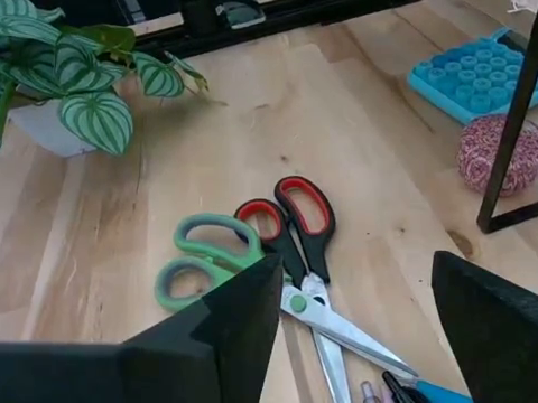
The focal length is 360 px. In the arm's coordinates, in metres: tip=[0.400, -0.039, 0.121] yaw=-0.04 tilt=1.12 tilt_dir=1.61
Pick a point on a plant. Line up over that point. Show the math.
Plant: pixel (53, 67)
Going straight down, the gripper lands at: (375, 393)
Offset right in the image ≈ -0.253 m
Offset up in the image ≈ 0.243 m
Image right, in the arm's axes = (cos(yaw), sin(yaw)) = (cos(-0.04), sin(-0.04)) = (0.999, -0.040)
Image up, in the arm's axes = (-sin(yaw), cos(yaw)) = (0.040, 0.999)
Move = offset right × image right + offset up × image up = -0.253 × (0.999, -0.040) + 0.243 × (0.040, 0.999) = (-0.243, 0.253) m
Goal = tip + move = (0.400, -0.039) + (-0.243, 0.253) = (0.157, 0.214) m
Length of the move = √((-0.243)² + 0.253²) = 0.351 m
Lined up to begin with (within 0.02 m)? 0.351 ≥ 0.02, so no
